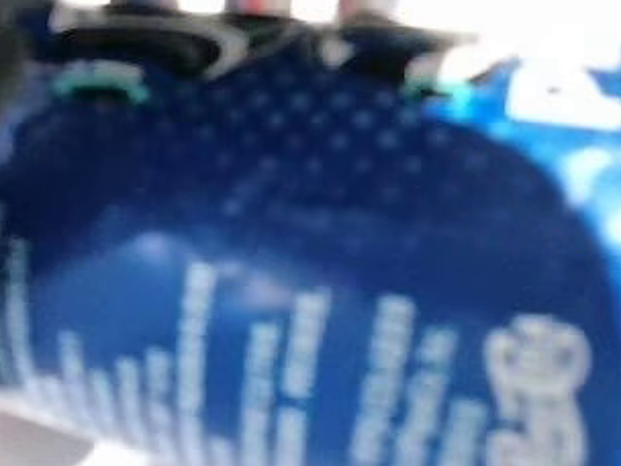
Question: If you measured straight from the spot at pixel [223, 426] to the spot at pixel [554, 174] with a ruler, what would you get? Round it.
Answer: The distance is about 5 cm.

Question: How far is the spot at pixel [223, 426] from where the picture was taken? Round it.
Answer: Estimated at 8 cm.

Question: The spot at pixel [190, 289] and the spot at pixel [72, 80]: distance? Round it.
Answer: Somewhere around 4 cm.

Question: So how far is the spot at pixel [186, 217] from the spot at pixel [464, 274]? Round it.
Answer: They're about 3 cm apart.

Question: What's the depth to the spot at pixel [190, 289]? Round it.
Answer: The camera is 7 cm from the spot at pixel [190, 289].

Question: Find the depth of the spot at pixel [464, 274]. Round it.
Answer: The spot at pixel [464, 274] sits about 8 cm away.

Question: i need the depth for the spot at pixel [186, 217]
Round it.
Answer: The depth is 7 cm.

